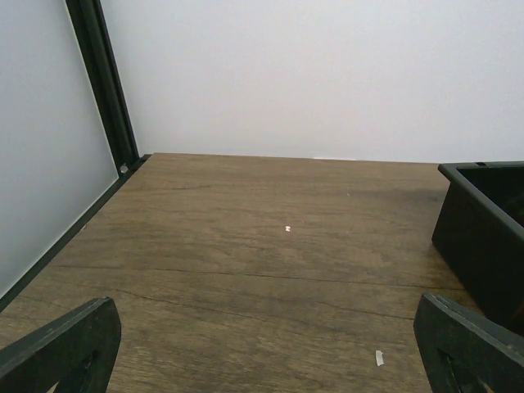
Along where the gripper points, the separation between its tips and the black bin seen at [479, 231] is 13 cm.
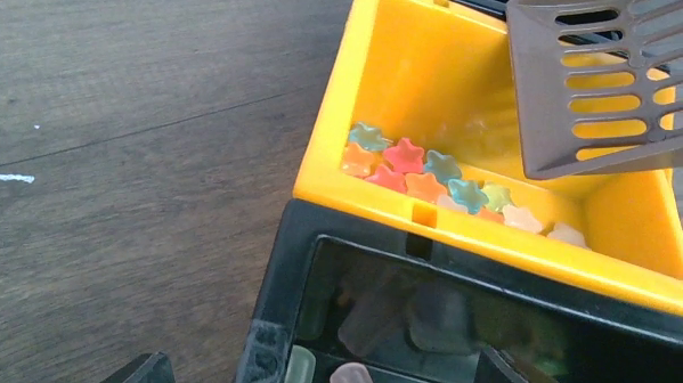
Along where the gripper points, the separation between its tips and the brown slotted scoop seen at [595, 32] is 11 cm.
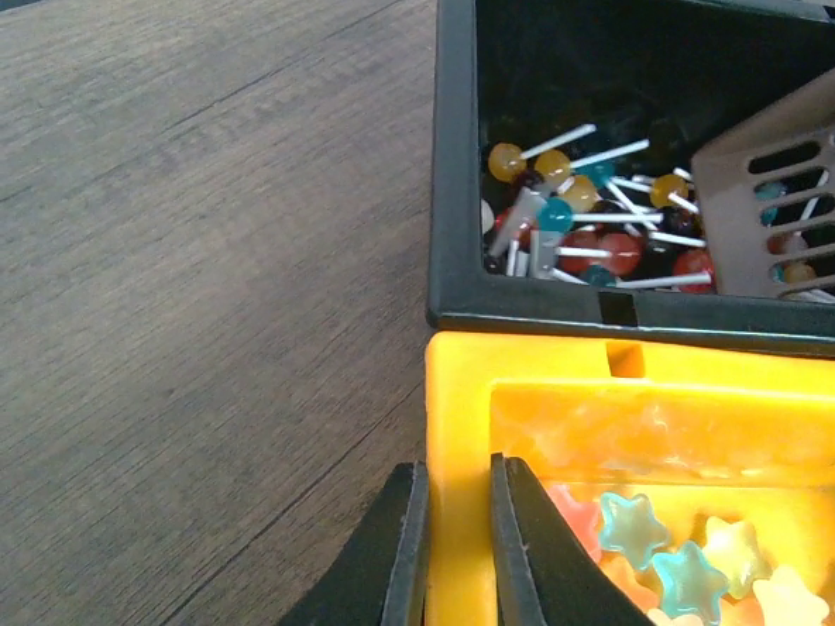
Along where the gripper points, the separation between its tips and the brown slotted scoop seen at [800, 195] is 10 cm.
